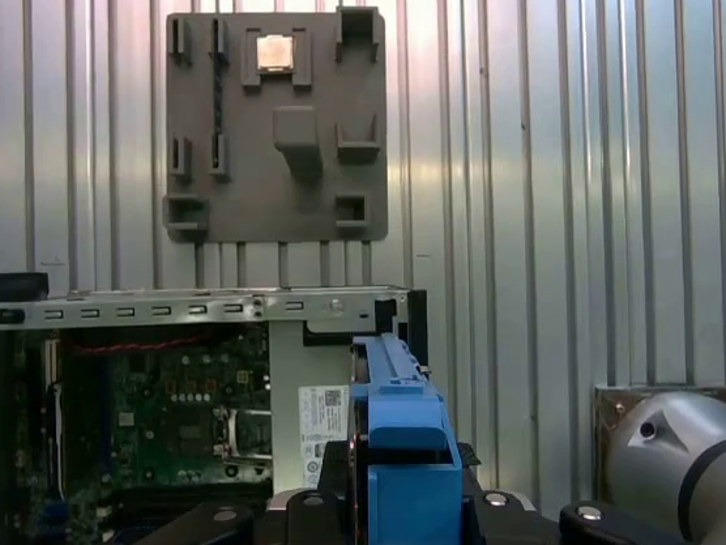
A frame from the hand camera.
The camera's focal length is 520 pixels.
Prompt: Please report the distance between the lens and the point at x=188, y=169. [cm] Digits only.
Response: 47.6

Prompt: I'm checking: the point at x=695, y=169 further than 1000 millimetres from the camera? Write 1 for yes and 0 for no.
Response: 0

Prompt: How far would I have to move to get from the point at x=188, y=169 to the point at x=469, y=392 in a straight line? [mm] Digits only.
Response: 339

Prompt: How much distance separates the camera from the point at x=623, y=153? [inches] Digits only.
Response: 20.0

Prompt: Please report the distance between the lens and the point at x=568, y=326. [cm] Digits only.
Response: 50.4

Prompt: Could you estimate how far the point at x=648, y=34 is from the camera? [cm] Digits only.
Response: 51.0

